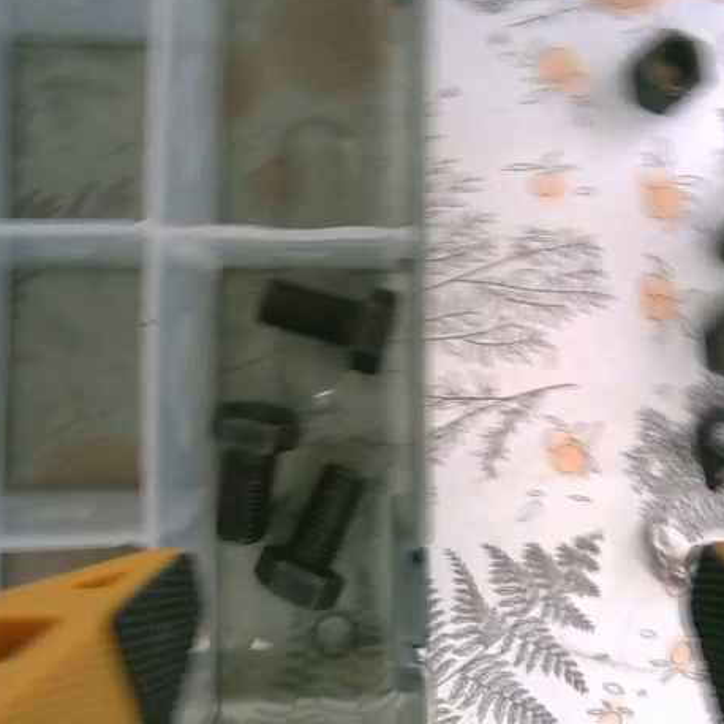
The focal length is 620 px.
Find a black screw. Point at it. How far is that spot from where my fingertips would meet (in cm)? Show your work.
Where the fingertips would meet: at (443, 576), depth ≈ 9.3 cm
Black screw: at (296, 573), depth ≈ 17.8 cm
Forward = object depth - fingertip depth = 17.8 - 9.3 = 8.5 cm
Right of the fingertips ≈ -4.0 cm
Down from the fingertips ≈ 3.0 cm
Distance = √(forward² + right² + down²) = √(8.5² + (-4.0)² + 3.0²) = 9.9 cm
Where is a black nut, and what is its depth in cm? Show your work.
Pixel: (667, 68)
Opposite edges: (637, 100), (696, 41)
Span in the image = √((696 - 637)² + (100 - 41)²) = 83 px
Real span ≈ 2.7 cm
Depth = focal length × real span / span in the image = 620 × 2.7 / 83 = 20.2 cm
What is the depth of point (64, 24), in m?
0.19
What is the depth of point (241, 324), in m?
0.20
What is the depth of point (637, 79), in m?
0.21
